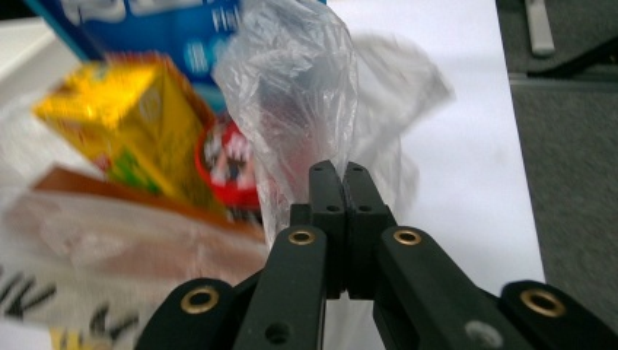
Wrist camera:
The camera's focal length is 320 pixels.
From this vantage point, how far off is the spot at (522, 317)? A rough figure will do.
About 5 centimeters
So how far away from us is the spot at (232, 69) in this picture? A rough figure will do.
About 15 centimeters
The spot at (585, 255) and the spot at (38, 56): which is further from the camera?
The spot at (585, 255)
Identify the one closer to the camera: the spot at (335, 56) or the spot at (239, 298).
The spot at (239, 298)
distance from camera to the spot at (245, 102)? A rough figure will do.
About 14 centimeters
